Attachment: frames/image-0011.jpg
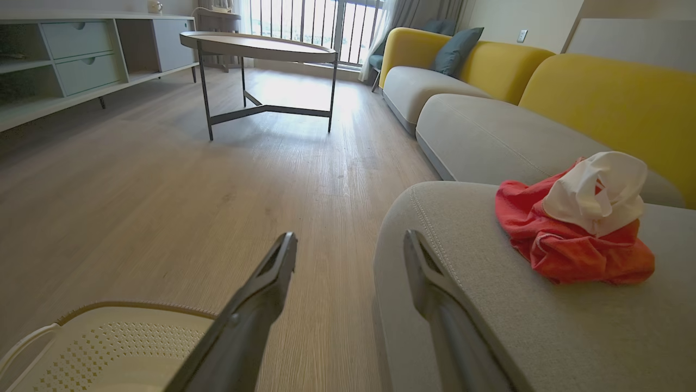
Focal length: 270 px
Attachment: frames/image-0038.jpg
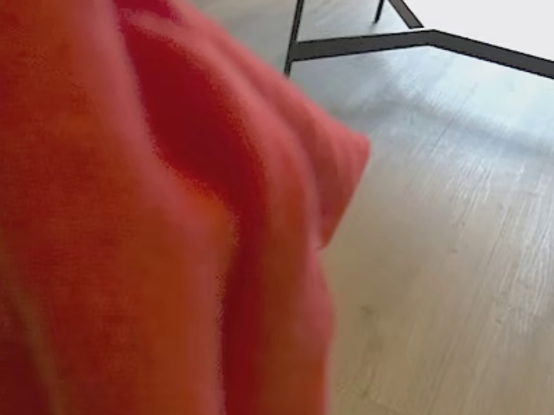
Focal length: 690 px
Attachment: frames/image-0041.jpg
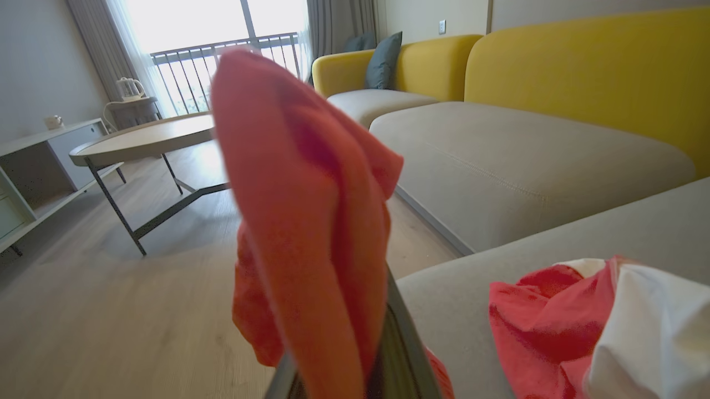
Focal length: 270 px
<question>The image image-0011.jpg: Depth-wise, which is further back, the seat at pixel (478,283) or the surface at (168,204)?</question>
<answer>The surface at (168,204)</answer>
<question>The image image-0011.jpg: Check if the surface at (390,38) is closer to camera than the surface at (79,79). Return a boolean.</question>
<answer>False</answer>
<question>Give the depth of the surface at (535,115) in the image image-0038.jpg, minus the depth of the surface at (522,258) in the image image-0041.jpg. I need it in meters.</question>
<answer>1.27 m</answer>
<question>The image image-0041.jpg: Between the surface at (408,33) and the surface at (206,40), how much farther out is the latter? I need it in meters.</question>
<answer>0.48 m</answer>
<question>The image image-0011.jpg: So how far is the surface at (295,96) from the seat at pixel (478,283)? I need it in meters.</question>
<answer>2.34 m</answer>
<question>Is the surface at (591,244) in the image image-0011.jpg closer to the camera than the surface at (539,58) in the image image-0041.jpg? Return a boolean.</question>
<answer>True</answer>
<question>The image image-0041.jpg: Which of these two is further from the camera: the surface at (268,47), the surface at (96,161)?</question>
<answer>The surface at (268,47)</answer>
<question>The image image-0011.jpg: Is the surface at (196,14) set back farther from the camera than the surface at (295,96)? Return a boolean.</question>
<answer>True</answer>
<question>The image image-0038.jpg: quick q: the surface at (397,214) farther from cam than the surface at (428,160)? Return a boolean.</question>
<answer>False</answer>
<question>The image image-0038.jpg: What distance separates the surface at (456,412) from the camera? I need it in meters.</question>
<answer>0.82 m</answer>
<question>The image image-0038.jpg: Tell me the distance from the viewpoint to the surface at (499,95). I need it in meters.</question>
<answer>1.73 m</answer>
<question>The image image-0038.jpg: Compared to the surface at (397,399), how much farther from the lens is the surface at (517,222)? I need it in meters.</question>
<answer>0.40 m</answer>
